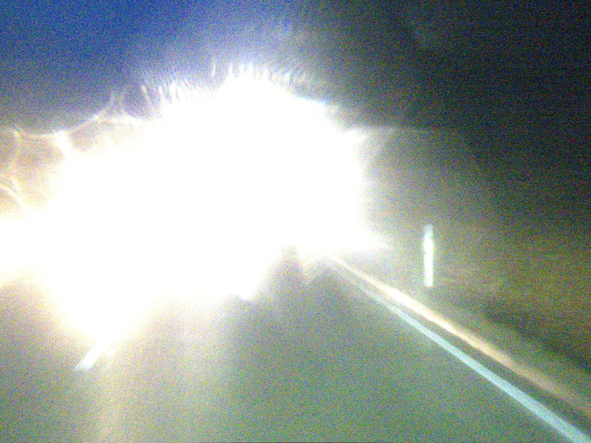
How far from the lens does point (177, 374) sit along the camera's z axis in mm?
10811

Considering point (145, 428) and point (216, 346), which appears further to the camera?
point (216, 346)

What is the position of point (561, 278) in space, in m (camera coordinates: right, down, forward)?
(3.70, 0.78, 17.58)

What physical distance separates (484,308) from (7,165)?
17782 mm

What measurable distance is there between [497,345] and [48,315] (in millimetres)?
5943

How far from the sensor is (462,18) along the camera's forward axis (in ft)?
128

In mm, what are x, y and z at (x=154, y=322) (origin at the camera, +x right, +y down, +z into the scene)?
(-1698, 1210, 15254)

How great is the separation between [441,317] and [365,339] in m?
2.36

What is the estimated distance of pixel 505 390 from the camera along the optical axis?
400 inches

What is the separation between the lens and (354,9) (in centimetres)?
4385

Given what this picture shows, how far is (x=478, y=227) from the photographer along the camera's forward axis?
2691cm

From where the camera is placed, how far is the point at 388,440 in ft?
26.6

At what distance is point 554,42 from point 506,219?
3.52 m

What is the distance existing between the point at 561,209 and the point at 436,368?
37.7 feet

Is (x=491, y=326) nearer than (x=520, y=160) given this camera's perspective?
Yes

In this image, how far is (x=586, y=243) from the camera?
18688mm

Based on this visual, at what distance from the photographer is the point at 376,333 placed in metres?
14.2

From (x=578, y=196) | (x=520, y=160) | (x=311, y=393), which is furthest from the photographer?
(x=520, y=160)

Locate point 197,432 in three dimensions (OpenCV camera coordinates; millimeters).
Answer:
(-633, 1360, 8219)

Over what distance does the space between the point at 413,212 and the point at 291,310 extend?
25301 mm

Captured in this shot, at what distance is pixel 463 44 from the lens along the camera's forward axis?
39.6 m

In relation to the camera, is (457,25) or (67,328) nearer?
(67,328)

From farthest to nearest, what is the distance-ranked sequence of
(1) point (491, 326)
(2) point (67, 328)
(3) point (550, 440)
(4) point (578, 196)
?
(4) point (578, 196) > (2) point (67, 328) > (1) point (491, 326) > (3) point (550, 440)
